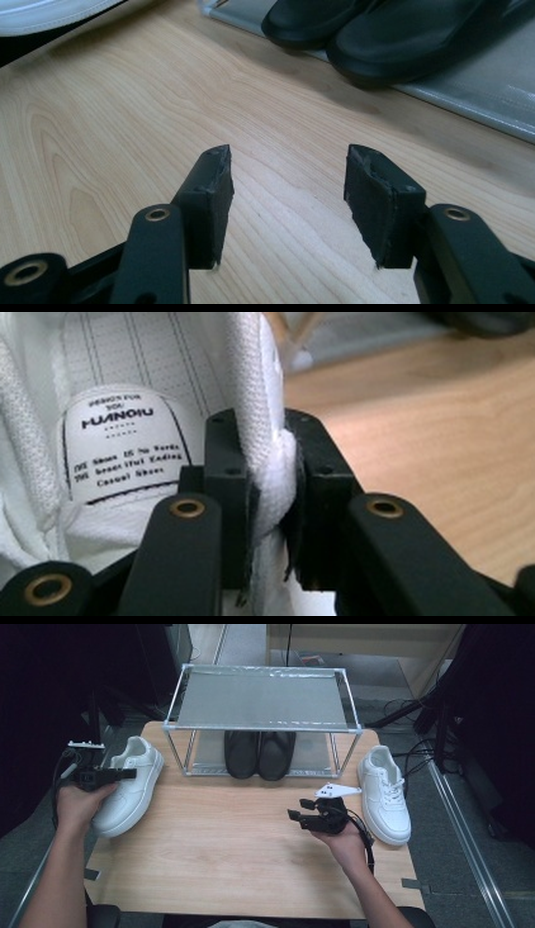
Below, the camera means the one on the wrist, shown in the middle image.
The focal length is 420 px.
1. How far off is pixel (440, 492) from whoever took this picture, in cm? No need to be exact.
27 cm
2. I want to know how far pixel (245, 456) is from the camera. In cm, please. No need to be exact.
9 cm
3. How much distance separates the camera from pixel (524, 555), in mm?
272 mm
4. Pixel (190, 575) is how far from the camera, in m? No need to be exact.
0.06 m
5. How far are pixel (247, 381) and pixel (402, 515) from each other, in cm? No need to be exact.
4 cm
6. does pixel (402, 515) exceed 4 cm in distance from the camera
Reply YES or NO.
YES
